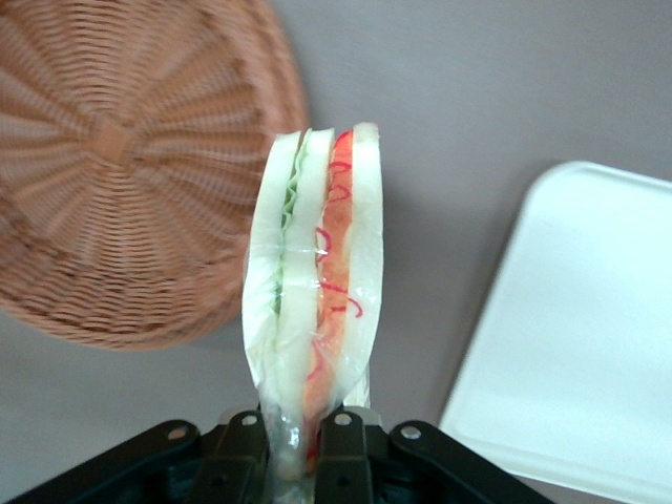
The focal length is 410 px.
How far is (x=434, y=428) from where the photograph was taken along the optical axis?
0.112 m

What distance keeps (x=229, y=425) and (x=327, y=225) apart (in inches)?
2.90

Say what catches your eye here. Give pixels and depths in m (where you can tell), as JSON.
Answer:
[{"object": "basket", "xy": [116, 168], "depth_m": 0.299}, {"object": "clear-wrapped sandwich", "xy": [316, 285]}, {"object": "cream-beige tray", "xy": [588, 336], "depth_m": 0.323}]

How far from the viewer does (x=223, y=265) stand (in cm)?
30.7

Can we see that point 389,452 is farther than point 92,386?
No

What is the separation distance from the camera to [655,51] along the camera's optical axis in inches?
10.30

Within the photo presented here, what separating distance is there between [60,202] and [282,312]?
0.273m

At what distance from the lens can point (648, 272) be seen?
0.303 m

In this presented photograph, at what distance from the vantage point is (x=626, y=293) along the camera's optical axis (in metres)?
0.309

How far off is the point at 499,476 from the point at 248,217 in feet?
0.814

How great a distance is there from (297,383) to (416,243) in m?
0.208

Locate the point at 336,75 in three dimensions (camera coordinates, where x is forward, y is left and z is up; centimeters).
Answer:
(28.1, 0.2, 12.6)

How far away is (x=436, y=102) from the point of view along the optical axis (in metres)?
0.281

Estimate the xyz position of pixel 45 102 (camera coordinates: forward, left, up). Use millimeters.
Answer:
(289, 210, 111)

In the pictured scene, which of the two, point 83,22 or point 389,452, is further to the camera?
point 83,22

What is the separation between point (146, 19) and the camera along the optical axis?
26.7 centimetres

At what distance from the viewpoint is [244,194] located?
0.979ft
